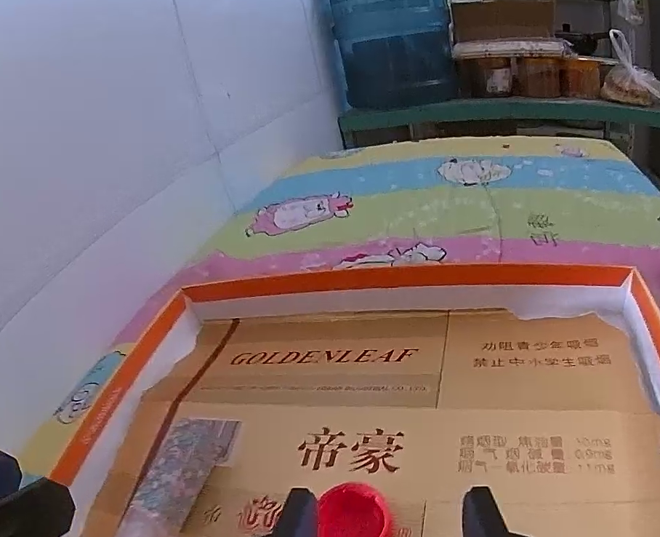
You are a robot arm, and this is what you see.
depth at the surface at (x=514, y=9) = 89 centimeters.
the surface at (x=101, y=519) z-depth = 19 centimeters.
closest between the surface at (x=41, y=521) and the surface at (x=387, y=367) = The surface at (x=41, y=521).
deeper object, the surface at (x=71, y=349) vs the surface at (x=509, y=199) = The surface at (x=509, y=199).
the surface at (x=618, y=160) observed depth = 50 centimeters.
